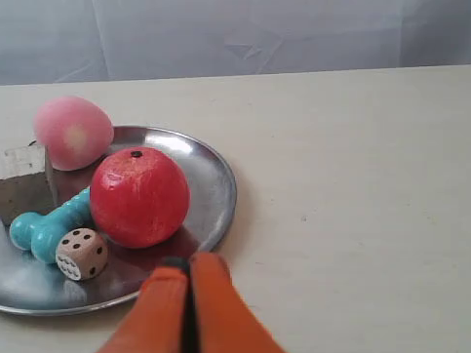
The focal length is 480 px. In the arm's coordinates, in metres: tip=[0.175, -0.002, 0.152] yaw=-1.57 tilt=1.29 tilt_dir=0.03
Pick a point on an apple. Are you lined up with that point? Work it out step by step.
Apple: pixel (139, 197)
Where the gripper would land if it went straight down: below the image
Error right in the image ≈ -0.049 m
Error up in the image ≈ 0.192 m
Image right, in the arm's axes = (cos(yaw), sin(yaw)) = (cos(-1.57), sin(-1.57)) = (0.001, -1.000)
Image up, in the arm's axes = (-sin(yaw), cos(yaw)) = (1.000, 0.001)
Move = error right · image right + error up · image up = -0.049 · (0.001, -1.000) + 0.192 · (1.000, 0.001) = (0.192, 0.049) m
New position = tip + move = (0.175, -0.002) + (0.192, 0.049) = (0.367, 0.047) m
Length of the move = √(0.192² + 0.049²) = 0.198 m
Lined up (within 0.02 m)? 0.198 ≥ 0.02, so no
